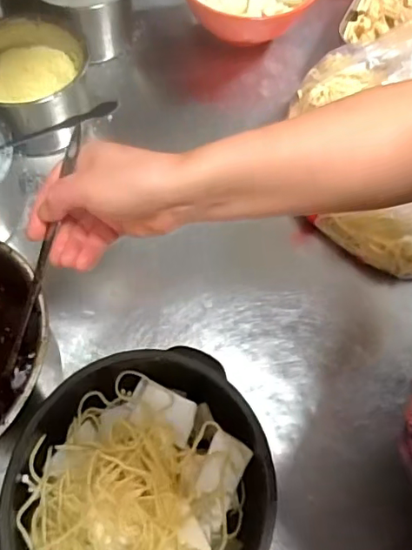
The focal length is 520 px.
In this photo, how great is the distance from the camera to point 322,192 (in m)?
0.359

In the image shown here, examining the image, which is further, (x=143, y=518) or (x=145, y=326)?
(x=145, y=326)

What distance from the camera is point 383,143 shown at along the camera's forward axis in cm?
34.4

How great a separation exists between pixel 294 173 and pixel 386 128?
7.0 centimetres

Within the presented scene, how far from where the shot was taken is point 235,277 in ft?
1.720

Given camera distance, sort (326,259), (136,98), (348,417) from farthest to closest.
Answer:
1. (136,98)
2. (326,259)
3. (348,417)

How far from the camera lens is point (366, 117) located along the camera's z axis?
34.4cm

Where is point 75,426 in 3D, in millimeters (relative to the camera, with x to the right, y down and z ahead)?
(-99, 112, 421)

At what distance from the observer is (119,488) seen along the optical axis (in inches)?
14.43

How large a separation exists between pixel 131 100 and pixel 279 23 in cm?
20.4

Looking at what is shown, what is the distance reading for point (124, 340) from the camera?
49.7 cm

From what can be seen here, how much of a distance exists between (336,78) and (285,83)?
9.3 centimetres

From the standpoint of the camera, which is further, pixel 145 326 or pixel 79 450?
pixel 145 326

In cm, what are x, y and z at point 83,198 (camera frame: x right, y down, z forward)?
(-8.1, -5.1, 34.0)

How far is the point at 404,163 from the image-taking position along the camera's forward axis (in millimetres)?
348

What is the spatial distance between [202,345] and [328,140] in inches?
9.25

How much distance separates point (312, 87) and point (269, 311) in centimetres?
26.1

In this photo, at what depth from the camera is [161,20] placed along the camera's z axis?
0.687 meters

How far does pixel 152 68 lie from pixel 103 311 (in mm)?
344

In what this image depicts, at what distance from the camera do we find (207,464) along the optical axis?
1.297ft

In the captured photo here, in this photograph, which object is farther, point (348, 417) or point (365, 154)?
point (348, 417)

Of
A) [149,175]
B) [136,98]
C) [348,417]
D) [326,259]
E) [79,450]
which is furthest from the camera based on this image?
[136,98]

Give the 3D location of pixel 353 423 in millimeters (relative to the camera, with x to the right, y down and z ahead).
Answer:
(130, 126, 480)
